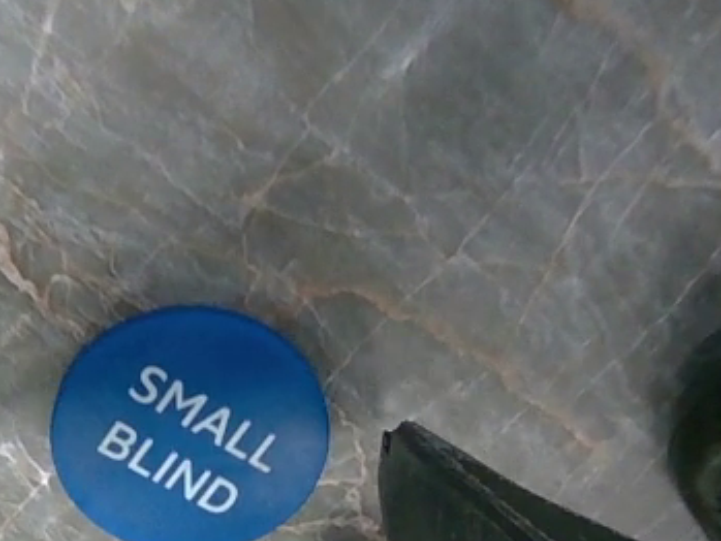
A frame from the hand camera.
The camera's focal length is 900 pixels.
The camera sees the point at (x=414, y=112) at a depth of 14 cm.
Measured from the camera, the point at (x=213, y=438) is 15 cm away.
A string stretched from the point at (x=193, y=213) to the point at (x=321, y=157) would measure 2 cm.
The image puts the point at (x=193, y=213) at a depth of 14 cm.
